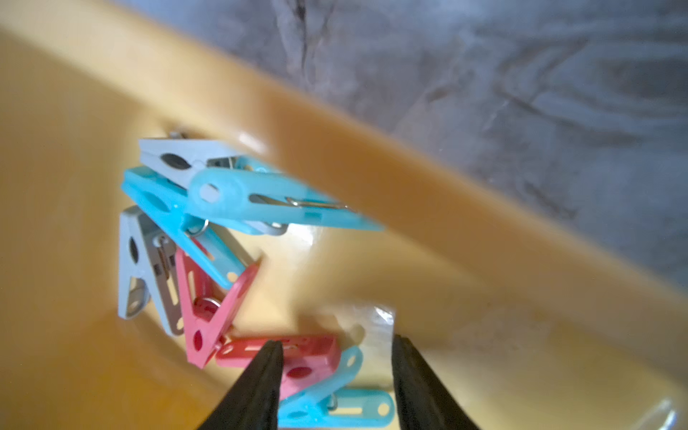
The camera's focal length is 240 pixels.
tool-frame move to the clothespins at (223, 201): Left 3.4 centimeters; up 6.0 centimeters; forward 0.1 centimeters
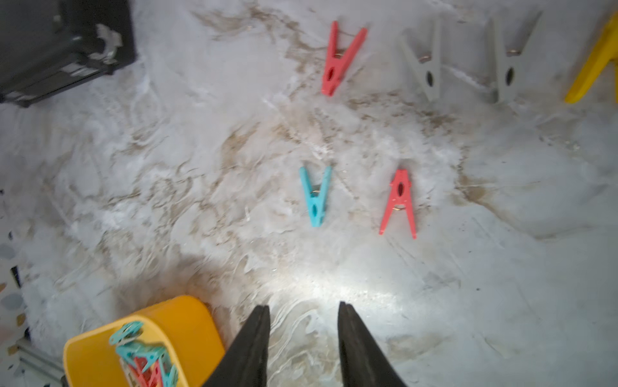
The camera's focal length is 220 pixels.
tool-frame move to the black flat case at (57, 44): Left 27.6 centimeters; up 11.7 centimeters; forward 21.6 centimeters
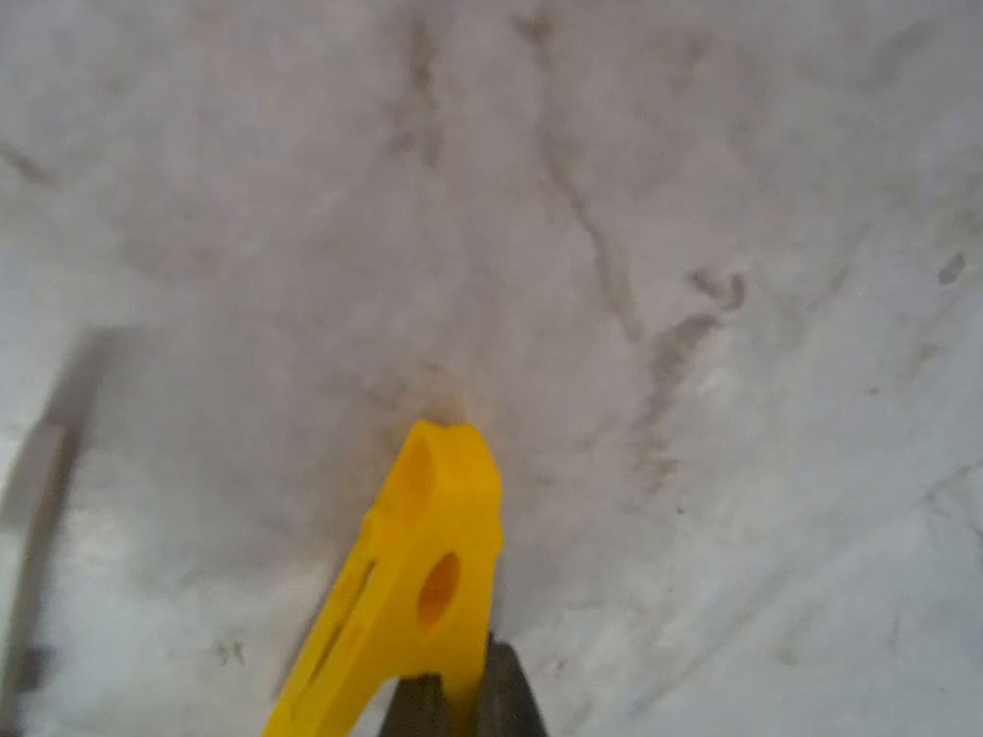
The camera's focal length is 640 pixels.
tool-frame move to the yellow clothespin at (383, 616): Left 1.0 centimeters; up 2.4 centimeters; back 0.9 centimeters
